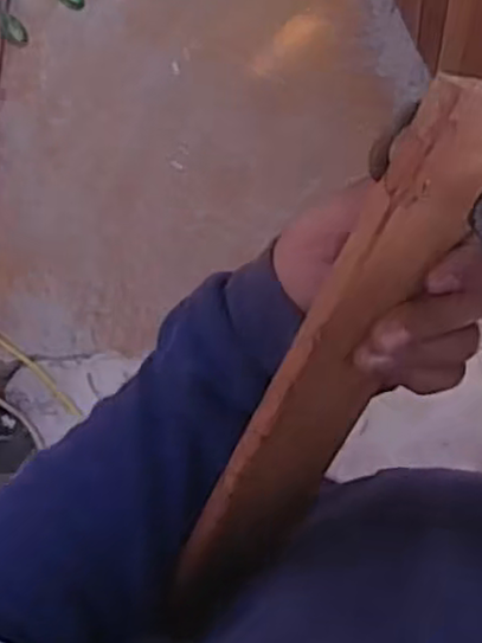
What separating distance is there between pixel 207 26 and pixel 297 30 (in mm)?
157

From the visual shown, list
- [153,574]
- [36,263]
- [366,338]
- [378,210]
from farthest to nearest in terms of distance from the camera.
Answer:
[36,263]
[153,574]
[366,338]
[378,210]

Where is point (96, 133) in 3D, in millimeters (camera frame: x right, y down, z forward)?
(-245, -325, 1478)

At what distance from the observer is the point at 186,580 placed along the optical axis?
389 millimetres

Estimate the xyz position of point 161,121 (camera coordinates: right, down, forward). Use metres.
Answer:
(-0.133, -0.346, 1.463)

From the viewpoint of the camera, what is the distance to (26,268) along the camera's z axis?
57.34 inches

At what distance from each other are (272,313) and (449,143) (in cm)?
11.1

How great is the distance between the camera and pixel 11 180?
4.867 feet

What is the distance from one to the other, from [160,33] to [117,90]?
0.404 ft

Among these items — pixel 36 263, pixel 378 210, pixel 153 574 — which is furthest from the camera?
pixel 36 263

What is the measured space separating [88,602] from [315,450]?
11.6 cm

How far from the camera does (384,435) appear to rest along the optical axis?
1319 millimetres

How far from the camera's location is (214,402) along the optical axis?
1.195ft

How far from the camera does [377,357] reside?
334 mm

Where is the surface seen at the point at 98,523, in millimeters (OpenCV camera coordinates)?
(-59, 86, 365)

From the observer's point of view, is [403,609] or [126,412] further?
[126,412]

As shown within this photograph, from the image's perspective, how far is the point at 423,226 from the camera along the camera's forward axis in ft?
0.984

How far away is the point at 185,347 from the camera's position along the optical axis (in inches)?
14.73

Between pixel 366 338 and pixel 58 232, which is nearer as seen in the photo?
pixel 366 338

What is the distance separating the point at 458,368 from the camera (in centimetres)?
35.4

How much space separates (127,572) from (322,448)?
0.101 m

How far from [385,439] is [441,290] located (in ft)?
3.345

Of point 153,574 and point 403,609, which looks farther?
point 153,574
